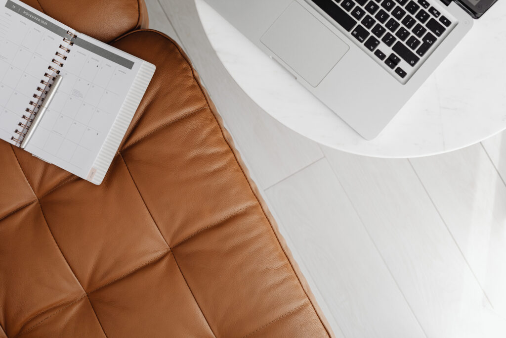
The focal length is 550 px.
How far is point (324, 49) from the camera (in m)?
0.82
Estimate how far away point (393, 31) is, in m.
0.82
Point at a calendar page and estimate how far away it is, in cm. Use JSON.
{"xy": [84, 105], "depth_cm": 89.7}
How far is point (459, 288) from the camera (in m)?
1.20
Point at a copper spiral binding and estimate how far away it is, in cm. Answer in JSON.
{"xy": [44, 89], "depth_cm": 89.6}
